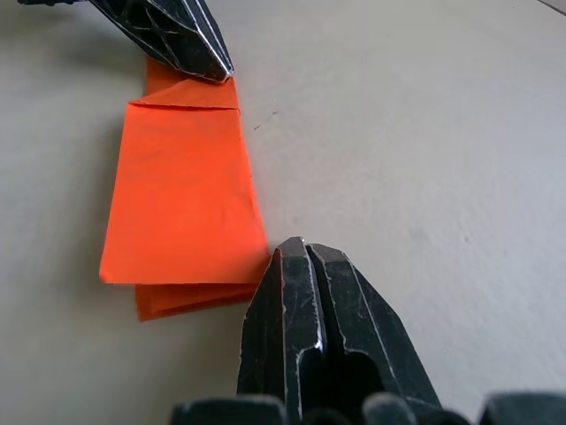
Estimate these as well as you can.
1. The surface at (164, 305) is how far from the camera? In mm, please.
It's roughly 93 millimetres from the lens.
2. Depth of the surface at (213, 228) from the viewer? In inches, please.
About 3.8 inches from the camera.
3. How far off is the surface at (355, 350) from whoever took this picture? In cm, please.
The depth is 5.7 centimetres.
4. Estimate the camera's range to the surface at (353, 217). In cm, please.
Roughly 11.9 centimetres.
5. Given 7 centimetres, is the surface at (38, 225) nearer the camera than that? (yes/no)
No.
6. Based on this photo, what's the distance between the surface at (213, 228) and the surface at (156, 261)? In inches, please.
Just about 0.7 inches.
